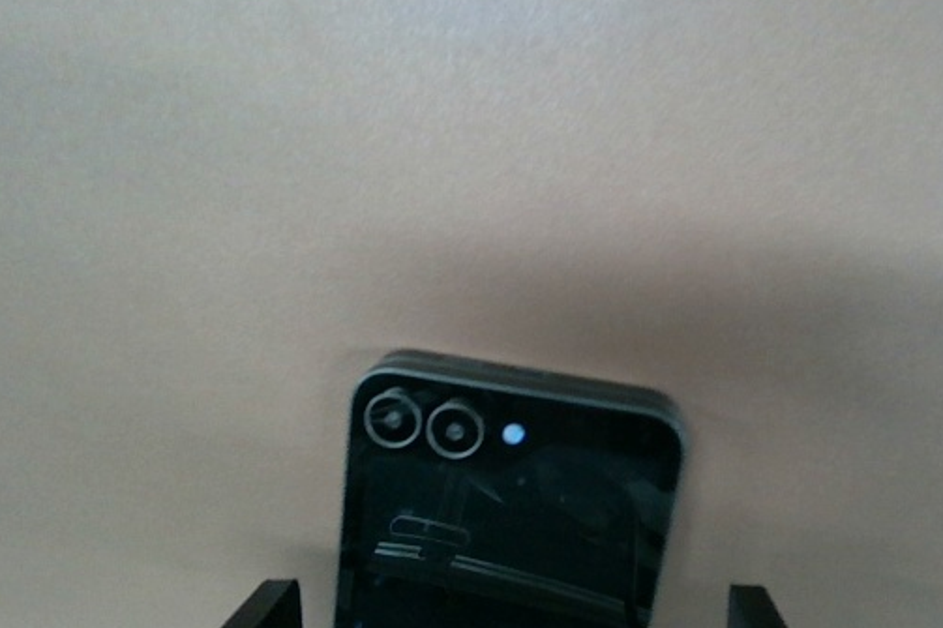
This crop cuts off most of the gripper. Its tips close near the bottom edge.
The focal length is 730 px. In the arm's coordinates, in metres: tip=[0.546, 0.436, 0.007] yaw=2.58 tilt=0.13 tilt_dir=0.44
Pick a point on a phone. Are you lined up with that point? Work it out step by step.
Phone: at (512, 493)
Spot straight below the gripper: (521, 602)
Offset right in the picture ~ -0.001 m
Offset up in the picture ~ 0.028 m
Picture right, in the arm's axes = (cos(yaw), sin(yaw)) = (cos(2.58), sin(2.58)) = (-0.846, 0.533)
Picture up, in the arm's axes = (-sin(yaw), cos(yaw)) = (-0.533, -0.846)
Move = offset right * picture right + offset up * picture up = -0.001 * (-0.846, 0.533) + 0.028 * (-0.533, -0.846) = (-0.014, -0.024) m
Goal = tip + move = (0.546, 0.436) + (-0.014, -0.024) = (0.532, 0.412) m
Length of the move = sqrt((-0.014)**2 + (-0.024)**2) = 0.028 m
Lined up (within 0.02 m)? 0.028 >= 0.02, so no
